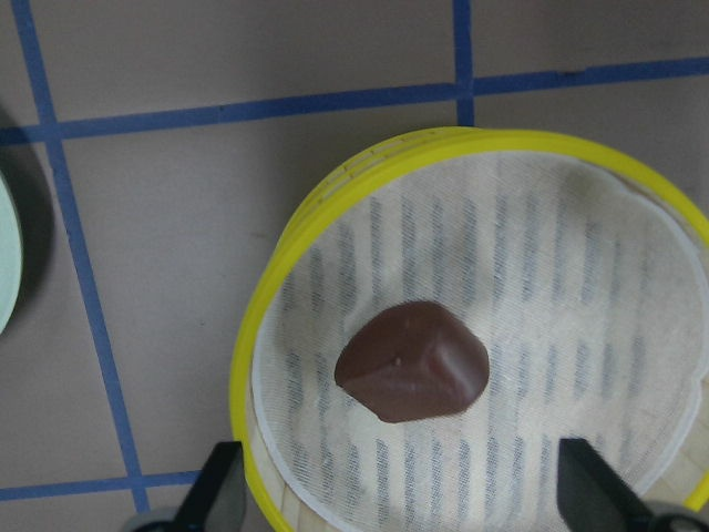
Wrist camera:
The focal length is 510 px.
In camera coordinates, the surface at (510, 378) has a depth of 9.8 inches.
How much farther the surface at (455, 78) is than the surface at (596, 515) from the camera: 6.7 inches.
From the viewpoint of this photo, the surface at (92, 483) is 14.2 inches away.
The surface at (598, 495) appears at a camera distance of 4.7 inches.
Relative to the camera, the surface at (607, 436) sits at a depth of 10.1 inches.
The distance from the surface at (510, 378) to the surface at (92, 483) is 11.9 inches.
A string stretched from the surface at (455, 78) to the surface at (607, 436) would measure 8.2 inches.
